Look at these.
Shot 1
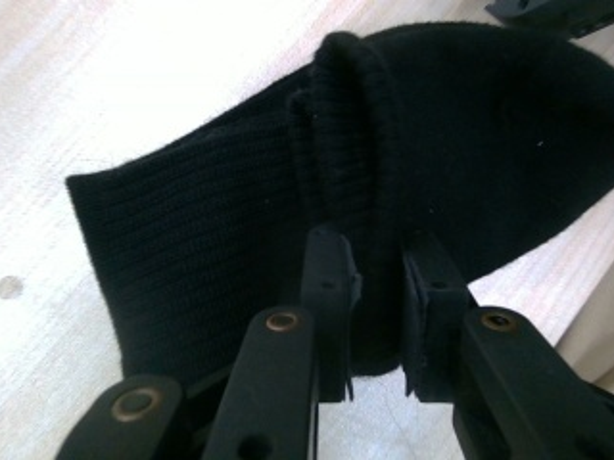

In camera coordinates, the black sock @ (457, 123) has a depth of 102 millimetres.
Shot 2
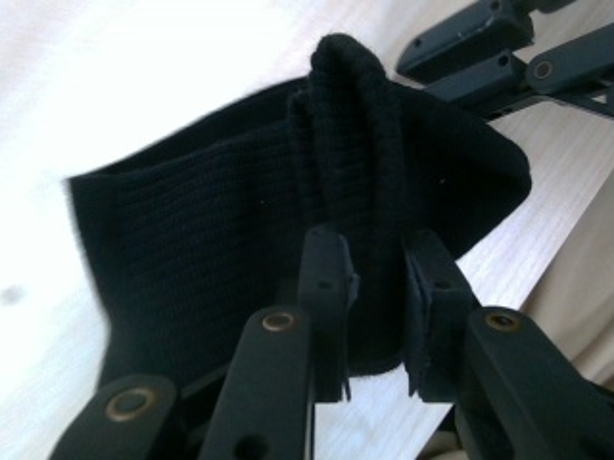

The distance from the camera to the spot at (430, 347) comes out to 75 millimetres.
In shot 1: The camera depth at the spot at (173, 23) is 118 millimetres.
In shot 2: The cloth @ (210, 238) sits 104 millimetres from the camera.
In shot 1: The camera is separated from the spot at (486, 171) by 109 millimetres.
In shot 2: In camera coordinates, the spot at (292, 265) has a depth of 111 millimetres.
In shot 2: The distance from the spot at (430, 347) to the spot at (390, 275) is 22 millimetres.
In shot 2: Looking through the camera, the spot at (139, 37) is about 137 millimetres away.
